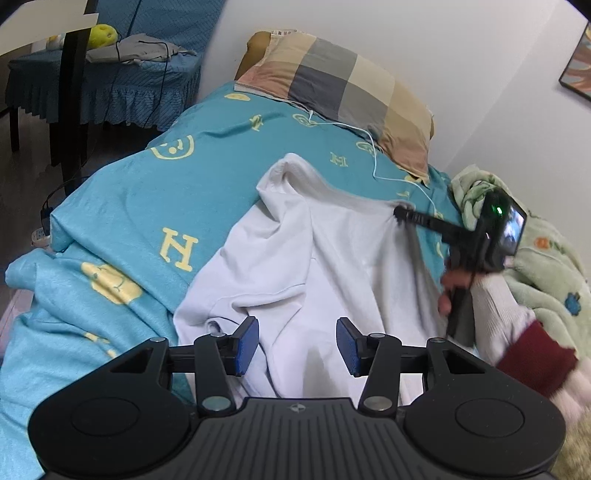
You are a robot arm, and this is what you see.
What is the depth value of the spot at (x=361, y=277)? 0.303 meters
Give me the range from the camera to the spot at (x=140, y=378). 0.063 meters
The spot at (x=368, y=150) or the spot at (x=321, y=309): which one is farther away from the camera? The spot at (x=368, y=150)
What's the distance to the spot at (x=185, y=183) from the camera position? 0.335 meters
